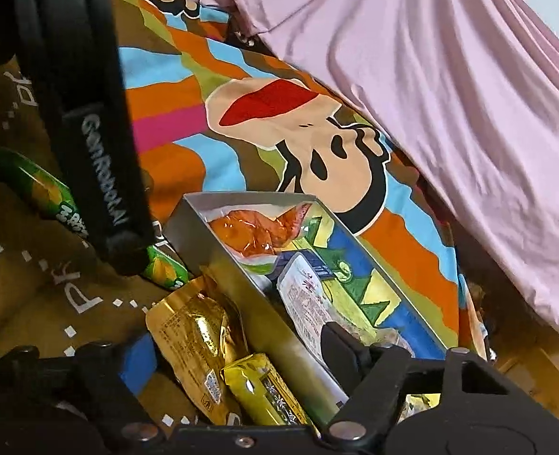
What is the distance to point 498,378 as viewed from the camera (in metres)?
0.073

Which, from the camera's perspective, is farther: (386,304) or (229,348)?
(386,304)

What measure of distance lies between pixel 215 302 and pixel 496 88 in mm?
807

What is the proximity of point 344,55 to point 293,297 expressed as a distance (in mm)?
703

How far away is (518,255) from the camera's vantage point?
604 mm

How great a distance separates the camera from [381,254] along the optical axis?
50.2cm

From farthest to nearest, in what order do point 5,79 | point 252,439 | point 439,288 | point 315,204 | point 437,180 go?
point 437,180 → point 439,288 → point 315,204 → point 5,79 → point 252,439

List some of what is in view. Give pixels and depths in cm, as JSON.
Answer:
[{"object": "pink cloth", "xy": [454, 83], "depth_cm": 70.7}, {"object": "gold packet", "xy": [193, 334], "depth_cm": 15.7}, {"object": "metal tin", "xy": [236, 277], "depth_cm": 22.4}, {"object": "green candy tube", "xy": [46, 192], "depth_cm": 14.2}, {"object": "yellow packet", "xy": [269, 391], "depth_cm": 17.7}]

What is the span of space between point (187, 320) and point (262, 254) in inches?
4.51

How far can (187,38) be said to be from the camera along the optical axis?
1.601 feet

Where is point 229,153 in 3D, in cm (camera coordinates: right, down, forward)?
(-5.1, -7.7, 36.0)

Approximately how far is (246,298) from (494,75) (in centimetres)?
81.8

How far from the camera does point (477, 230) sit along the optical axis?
636 millimetres

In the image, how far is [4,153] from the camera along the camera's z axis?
5.01 inches

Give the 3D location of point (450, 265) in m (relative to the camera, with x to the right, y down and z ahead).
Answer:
(0.303, 0.064, 0.572)

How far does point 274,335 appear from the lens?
21.3 cm

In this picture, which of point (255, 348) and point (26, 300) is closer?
point (26, 300)

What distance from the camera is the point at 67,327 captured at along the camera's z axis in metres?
0.120
